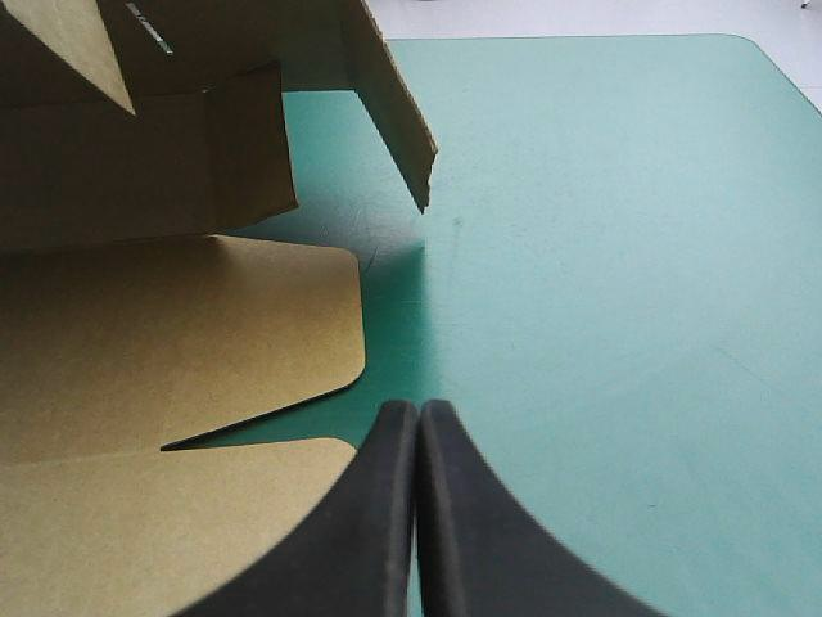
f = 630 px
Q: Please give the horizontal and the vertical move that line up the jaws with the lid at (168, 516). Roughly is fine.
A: Left: 107 millimeters, down: 122 millimeters
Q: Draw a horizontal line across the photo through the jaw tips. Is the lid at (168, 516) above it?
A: No
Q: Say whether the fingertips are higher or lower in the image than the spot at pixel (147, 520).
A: Higher
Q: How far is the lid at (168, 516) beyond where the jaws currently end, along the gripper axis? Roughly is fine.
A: Approximately 121 millimeters
